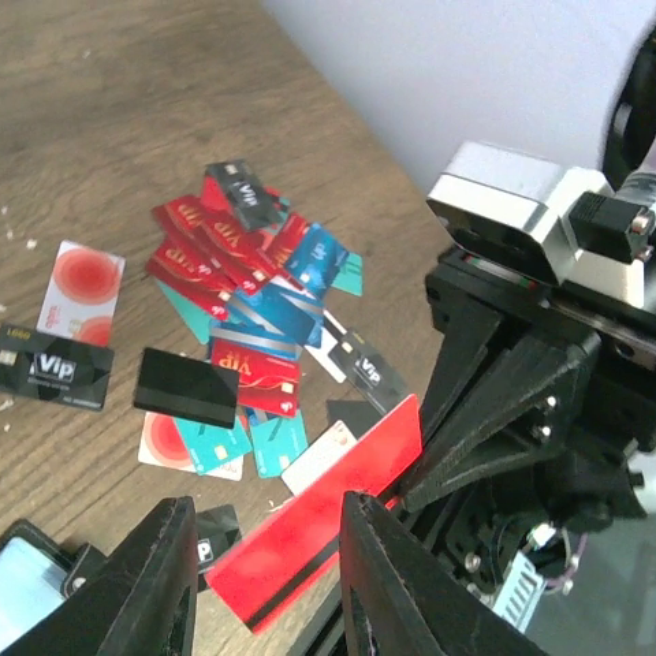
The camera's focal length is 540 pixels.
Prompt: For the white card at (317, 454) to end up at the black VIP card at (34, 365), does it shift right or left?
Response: left

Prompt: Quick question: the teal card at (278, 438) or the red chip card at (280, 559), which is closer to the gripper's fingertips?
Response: the red chip card

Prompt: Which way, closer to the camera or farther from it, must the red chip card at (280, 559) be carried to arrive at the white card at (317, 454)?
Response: farther

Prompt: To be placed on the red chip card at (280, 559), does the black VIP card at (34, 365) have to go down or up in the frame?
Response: down

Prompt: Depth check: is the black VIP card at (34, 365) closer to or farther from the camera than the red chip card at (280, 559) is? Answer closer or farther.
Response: farther

